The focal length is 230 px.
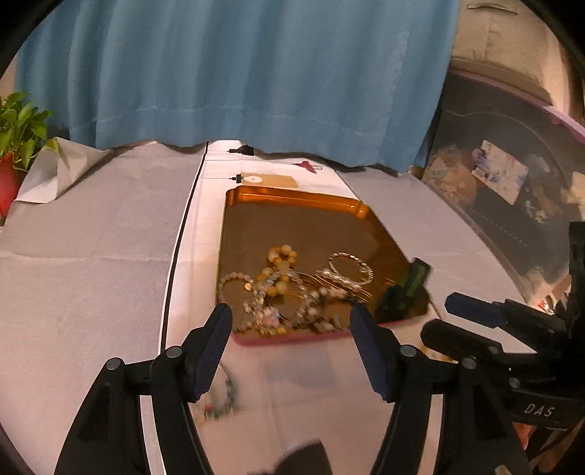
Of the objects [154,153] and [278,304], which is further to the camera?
[154,153]

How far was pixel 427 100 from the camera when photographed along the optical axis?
0.430 meters

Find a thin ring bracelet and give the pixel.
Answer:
(349, 269)

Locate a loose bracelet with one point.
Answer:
(219, 395)

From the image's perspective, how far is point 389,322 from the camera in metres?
0.213

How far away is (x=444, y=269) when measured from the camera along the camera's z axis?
1.058 ft

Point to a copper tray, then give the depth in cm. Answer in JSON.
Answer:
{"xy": [293, 196], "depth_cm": 37.8}

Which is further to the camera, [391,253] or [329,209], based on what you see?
[329,209]

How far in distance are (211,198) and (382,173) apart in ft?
1.686

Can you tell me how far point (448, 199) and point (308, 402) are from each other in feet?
2.220

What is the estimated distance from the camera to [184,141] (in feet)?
1.431

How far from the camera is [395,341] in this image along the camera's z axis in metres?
0.080

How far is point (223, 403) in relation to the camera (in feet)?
0.452

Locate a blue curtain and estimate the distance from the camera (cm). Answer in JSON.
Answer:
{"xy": [234, 73], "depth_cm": 39.3}

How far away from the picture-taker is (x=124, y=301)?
18.0cm

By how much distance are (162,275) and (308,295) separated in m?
0.159

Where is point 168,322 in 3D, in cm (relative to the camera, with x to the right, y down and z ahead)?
(-11.5, 7.0, 18.0)

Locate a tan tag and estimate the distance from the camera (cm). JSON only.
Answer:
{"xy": [267, 180], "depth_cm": 42.5}

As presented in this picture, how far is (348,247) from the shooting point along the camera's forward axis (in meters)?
0.316

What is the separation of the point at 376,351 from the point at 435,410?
7.16 inches

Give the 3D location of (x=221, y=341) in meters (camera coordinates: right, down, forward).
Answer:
(-0.032, 0.043, 0.093)

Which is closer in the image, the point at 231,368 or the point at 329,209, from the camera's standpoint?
the point at 231,368

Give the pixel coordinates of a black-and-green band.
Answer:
(406, 289)
